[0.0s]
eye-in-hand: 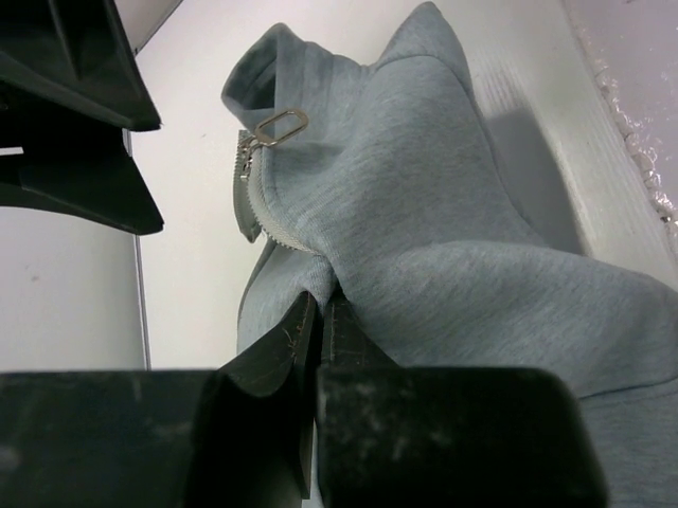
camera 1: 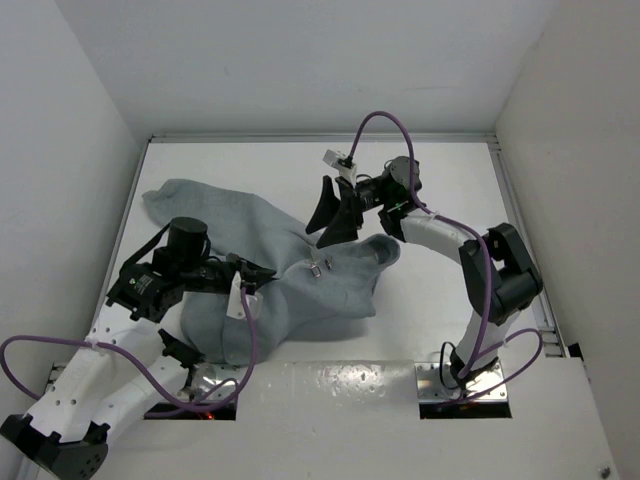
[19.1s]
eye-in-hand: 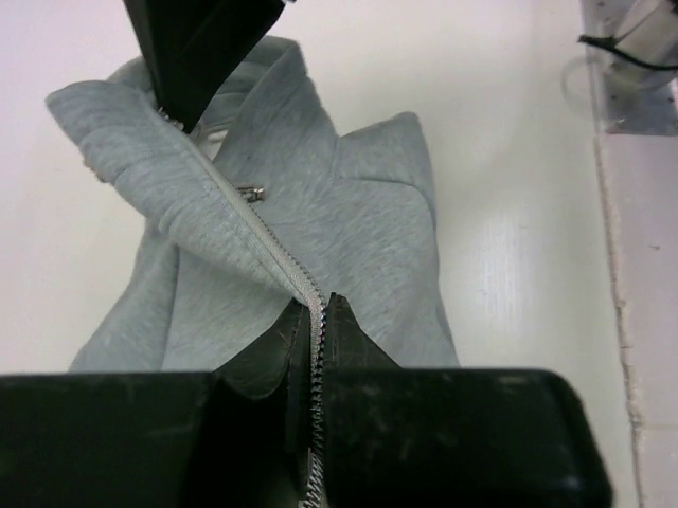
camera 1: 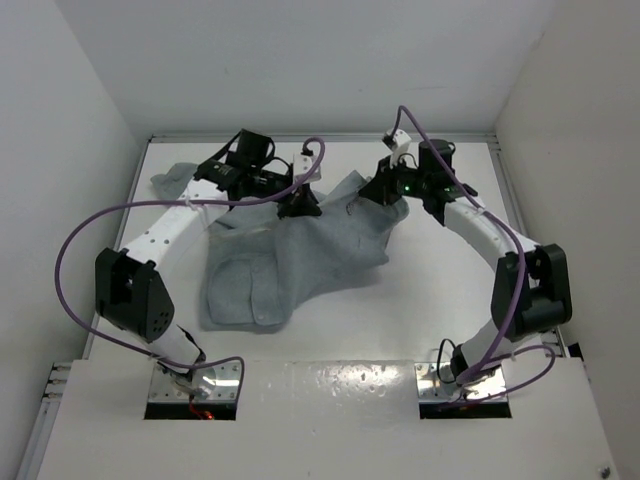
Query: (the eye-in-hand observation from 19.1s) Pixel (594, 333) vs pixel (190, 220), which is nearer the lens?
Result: pixel (190, 220)
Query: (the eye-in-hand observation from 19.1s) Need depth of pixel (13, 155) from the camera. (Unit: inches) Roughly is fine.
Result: about 17 inches
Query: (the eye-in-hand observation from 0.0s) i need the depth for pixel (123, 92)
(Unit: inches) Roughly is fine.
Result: about 6 inches
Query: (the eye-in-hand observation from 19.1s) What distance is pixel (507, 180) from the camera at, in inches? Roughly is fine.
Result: about 16 inches
